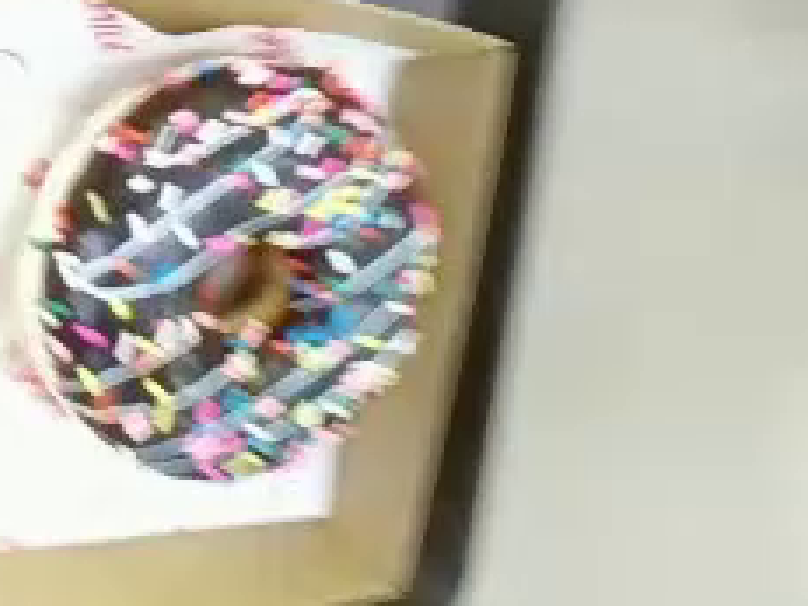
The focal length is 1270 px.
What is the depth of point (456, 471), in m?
0.344
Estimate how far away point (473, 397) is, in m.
0.339
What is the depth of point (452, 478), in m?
0.345
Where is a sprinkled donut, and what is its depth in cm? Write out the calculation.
Location: (243, 236)
Opposite edges: (80, 416), (379, 117)
Apparent span = sqrt((379 - 80)**2 + (416 - 117)**2) = 423 px
Actual span ~ 9.3 cm
Depth = focal length * actual span / apparent span = 1270 * 9.3 / 423 = 27.9 cm
